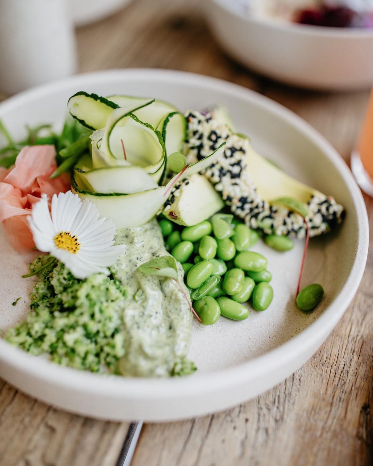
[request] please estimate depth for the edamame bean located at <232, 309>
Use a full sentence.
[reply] The distance from the camera to the edamame bean located at <232, 309> comes out to 28.4 centimeters.
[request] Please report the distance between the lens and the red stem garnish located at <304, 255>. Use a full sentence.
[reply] In this image, the depth of the red stem garnish located at <304, 255> is roughly 31.9 centimeters.
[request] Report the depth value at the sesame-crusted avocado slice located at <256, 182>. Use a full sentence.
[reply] From where the picture was taken, the sesame-crusted avocado slice located at <256, 182> is about 32.9 centimeters away.
